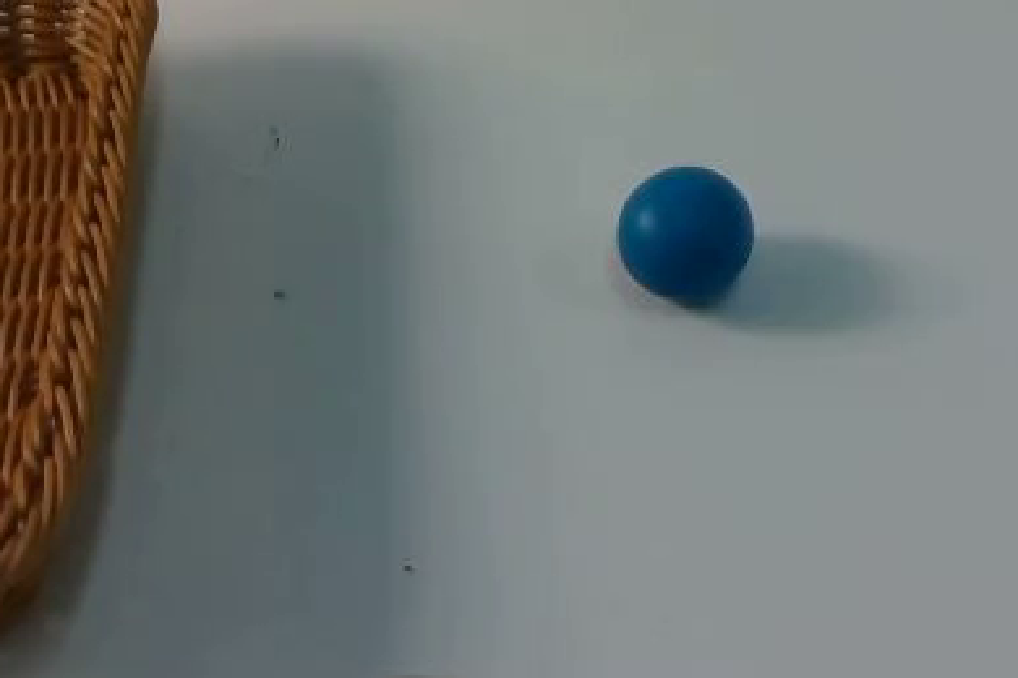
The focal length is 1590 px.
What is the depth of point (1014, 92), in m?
0.60
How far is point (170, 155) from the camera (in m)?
0.60
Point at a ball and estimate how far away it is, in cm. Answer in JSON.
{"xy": [685, 233], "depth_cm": 50.7}
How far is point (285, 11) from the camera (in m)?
0.65
